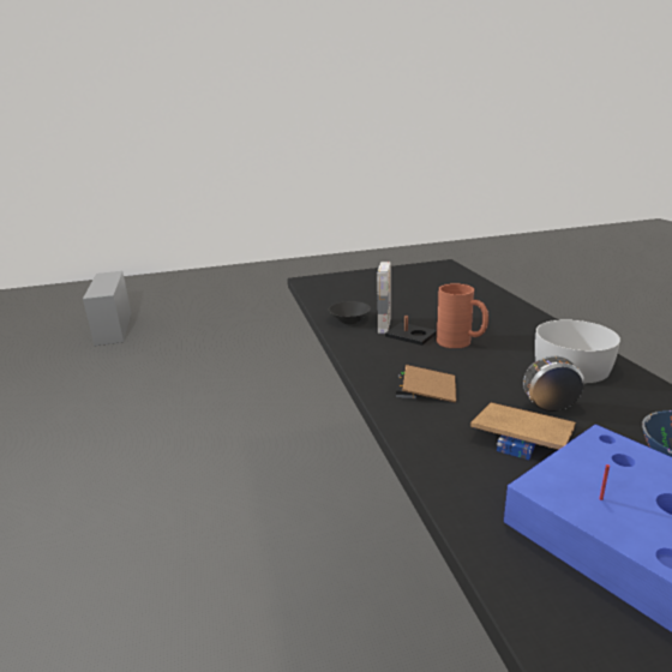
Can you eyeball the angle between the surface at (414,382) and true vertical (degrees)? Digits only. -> 79
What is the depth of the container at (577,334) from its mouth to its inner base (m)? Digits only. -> 0.057
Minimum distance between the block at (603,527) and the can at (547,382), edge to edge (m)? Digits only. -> 0.115
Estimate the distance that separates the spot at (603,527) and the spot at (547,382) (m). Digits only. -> 0.303
